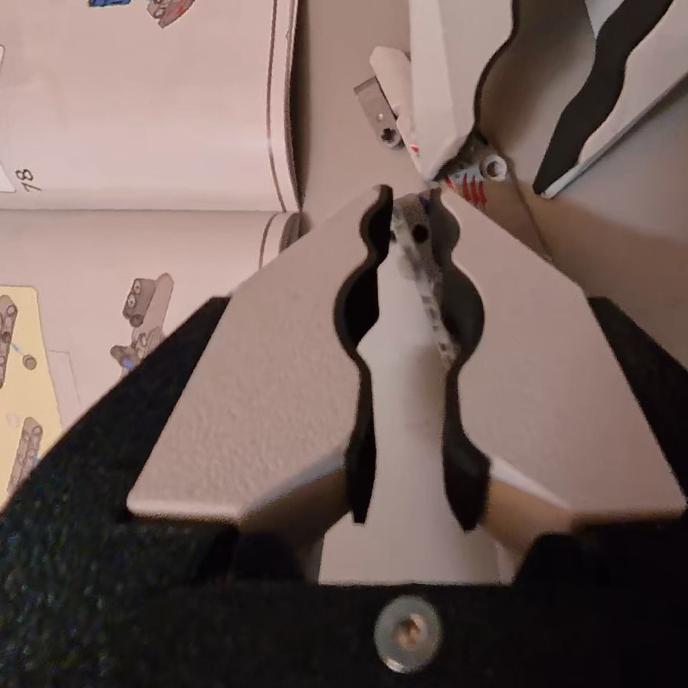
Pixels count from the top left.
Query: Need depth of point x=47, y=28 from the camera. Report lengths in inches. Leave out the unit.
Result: 8
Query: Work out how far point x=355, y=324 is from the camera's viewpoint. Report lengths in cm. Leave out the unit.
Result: 10
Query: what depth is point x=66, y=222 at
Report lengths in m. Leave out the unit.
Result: 0.20
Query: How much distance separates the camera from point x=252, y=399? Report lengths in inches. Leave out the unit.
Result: 3
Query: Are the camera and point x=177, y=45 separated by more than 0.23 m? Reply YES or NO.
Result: NO.
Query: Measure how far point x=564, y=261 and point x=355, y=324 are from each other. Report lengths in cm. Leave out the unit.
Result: 9
